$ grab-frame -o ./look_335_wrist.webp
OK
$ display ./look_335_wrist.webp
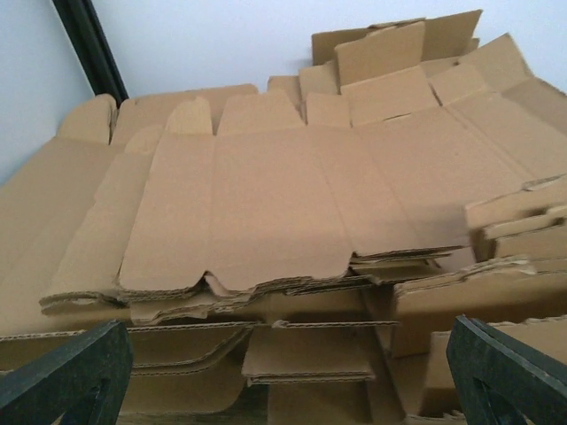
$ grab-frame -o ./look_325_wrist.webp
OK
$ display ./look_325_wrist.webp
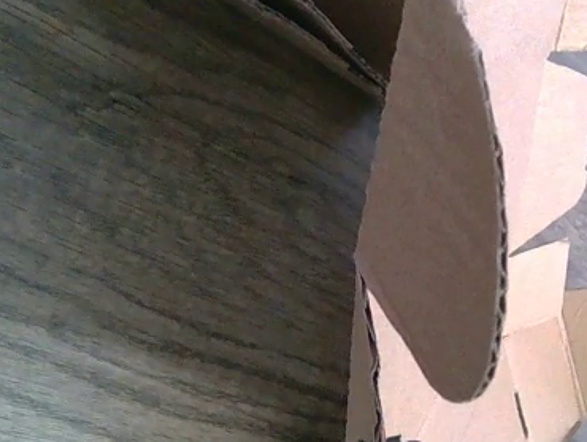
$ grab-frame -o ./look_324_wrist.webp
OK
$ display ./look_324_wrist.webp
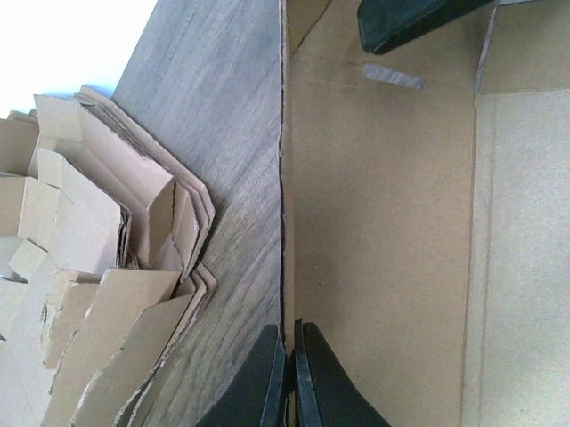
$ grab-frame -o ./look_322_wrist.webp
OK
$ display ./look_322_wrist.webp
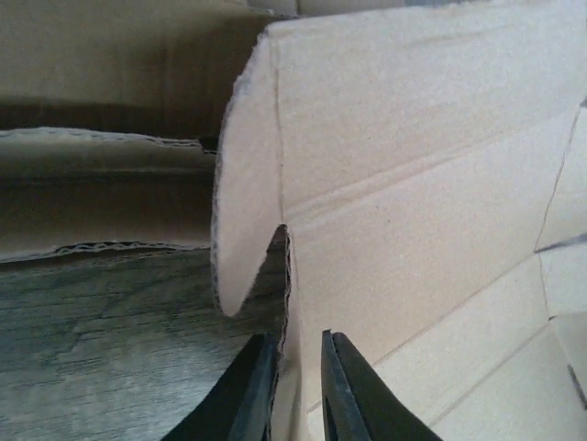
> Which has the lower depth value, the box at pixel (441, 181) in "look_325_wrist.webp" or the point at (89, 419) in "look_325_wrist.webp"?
the box at pixel (441, 181) in "look_325_wrist.webp"
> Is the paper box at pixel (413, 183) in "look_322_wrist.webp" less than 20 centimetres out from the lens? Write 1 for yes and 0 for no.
1
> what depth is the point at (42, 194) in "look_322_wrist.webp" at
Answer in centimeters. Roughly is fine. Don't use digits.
eleven centimetres
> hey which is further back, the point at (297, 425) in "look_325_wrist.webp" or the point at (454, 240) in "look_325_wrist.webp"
the point at (297, 425) in "look_325_wrist.webp"
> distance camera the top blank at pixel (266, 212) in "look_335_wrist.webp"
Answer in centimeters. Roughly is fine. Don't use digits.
twenty-four centimetres
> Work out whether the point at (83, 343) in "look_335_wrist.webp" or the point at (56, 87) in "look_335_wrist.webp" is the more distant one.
the point at (56, 87) in "look_335_wrist.webp"
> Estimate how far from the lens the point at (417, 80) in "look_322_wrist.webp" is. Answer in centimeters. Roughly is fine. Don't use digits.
ten centimetres
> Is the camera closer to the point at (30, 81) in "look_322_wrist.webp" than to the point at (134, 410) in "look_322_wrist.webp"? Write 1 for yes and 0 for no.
1
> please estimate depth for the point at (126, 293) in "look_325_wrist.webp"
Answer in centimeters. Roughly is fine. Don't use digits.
twenty centimetres
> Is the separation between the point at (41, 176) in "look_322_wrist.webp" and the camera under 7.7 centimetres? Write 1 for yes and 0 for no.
0
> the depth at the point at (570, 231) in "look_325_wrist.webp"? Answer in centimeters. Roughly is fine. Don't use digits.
thirty-seven centimetres
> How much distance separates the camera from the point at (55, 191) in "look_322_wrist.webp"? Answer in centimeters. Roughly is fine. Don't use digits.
eleven centimetres
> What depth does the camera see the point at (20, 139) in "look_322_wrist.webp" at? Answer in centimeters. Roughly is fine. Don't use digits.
seven centimetres
